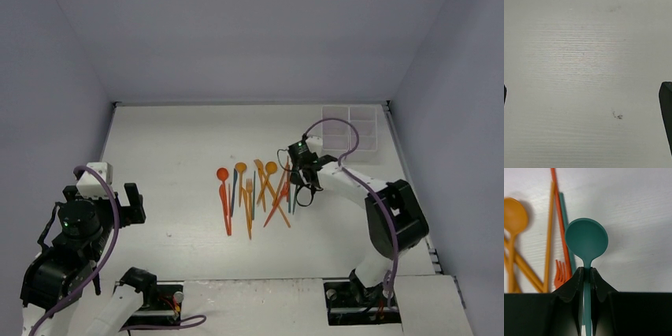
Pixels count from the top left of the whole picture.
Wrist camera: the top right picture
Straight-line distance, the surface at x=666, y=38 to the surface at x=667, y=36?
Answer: 0.005 meters.
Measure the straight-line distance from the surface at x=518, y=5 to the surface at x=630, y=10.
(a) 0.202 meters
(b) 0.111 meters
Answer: (a)
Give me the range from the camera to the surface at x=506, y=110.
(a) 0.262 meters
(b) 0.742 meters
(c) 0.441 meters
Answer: (c)
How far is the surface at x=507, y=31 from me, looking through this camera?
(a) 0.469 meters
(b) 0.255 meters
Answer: (a)
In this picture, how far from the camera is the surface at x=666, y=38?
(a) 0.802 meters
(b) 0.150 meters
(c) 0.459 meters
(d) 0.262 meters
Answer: (c)
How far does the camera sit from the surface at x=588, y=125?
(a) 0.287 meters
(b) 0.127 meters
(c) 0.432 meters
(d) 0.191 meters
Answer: (c)
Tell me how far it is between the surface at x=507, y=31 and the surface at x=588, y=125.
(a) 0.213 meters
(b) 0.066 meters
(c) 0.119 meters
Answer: (a)
